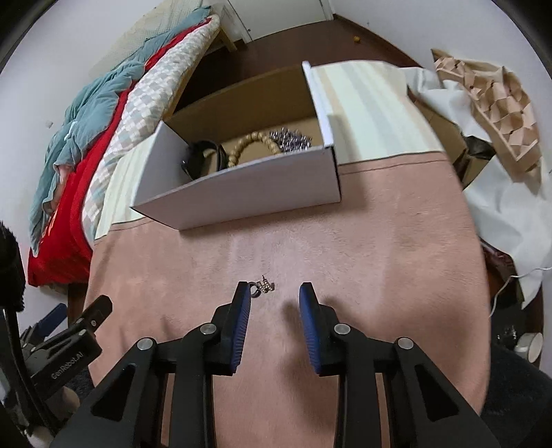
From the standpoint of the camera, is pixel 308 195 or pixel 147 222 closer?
pixel 308 195

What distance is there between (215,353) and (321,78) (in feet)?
1.07

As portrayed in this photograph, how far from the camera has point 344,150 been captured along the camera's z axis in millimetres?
187

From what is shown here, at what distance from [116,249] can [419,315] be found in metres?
0.39

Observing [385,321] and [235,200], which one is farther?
[235,200]

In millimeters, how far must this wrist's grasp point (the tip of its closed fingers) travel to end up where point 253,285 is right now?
51

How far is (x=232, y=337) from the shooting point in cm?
7.3

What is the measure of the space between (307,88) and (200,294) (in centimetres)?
23.2

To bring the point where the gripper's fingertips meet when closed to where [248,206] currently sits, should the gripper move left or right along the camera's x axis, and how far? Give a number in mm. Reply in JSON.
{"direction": "left", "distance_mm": 23}

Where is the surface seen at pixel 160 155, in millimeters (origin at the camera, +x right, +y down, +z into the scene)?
(-127, -88, 202)

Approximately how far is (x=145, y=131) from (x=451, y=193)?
636mm

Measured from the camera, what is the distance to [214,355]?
6.4cm

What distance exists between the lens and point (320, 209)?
0.18m

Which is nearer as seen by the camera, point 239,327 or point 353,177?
point 239,327

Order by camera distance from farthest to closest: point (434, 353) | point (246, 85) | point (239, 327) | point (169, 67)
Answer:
point (169, 67) > point (246, 85) > point (434, 353) > point (239, 327)

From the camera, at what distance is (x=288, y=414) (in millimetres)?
127

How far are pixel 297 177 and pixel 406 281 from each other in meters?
0.11

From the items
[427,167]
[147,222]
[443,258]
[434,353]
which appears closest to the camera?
[434,353]

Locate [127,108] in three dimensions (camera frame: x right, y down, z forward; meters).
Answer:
(-0.476, -0.408, 0.474)

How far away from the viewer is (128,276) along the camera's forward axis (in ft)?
0.80

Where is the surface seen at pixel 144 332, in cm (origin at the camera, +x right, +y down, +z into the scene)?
(-15.8, 12.0, 20.3)

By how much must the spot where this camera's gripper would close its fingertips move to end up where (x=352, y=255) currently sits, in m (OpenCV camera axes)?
(0.058, -0.020, 0.026)

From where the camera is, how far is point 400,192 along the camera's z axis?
15.5 cm

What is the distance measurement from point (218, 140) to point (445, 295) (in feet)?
0.95

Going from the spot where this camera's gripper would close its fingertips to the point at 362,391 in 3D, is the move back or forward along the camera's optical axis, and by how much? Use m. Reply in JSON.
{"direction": "back", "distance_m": 0.086}

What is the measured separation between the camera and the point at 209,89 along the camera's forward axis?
1233 millimetres

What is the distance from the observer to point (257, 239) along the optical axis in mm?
189
